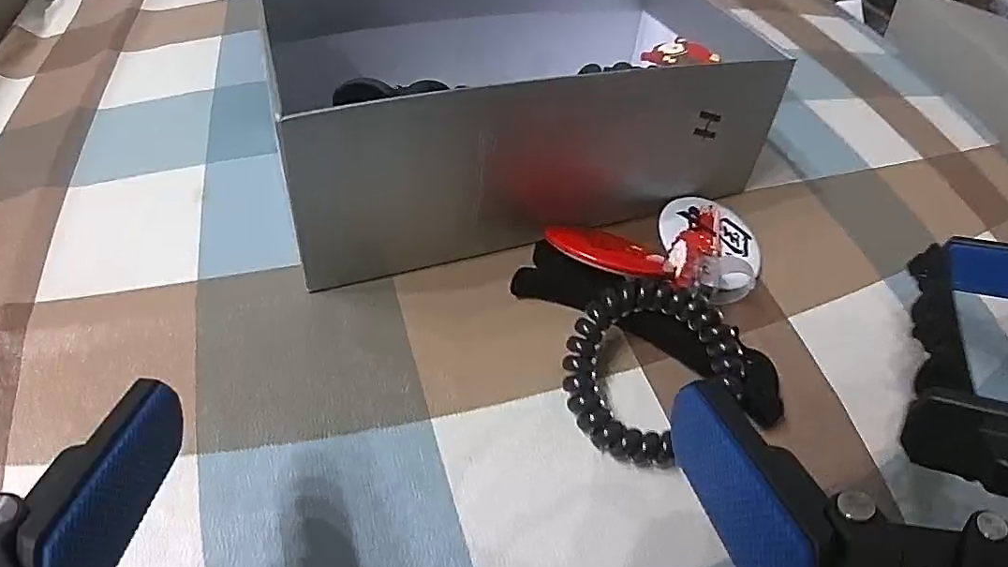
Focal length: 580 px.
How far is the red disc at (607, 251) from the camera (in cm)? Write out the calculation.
True span ~ 3.9 cm
Opposite edges: (546, 230), (665, 272)
Span in the image = sqrt((665 - 546)**2 + (272 - 230)**2) = 126 px
Distance from the camera = focal length * true span / span in the image = 580 * 3.9 / 126 = 18.0 cm
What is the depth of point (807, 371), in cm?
15.5
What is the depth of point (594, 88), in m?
0.156
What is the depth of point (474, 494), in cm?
13.2
